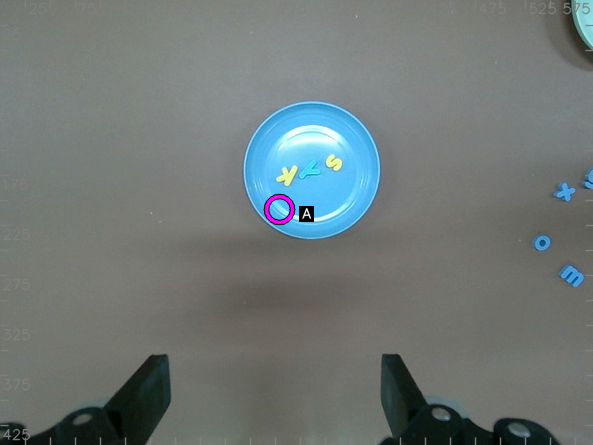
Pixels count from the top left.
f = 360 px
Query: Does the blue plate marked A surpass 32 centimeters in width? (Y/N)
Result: N
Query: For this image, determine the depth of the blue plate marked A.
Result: about 54.0 centimeters
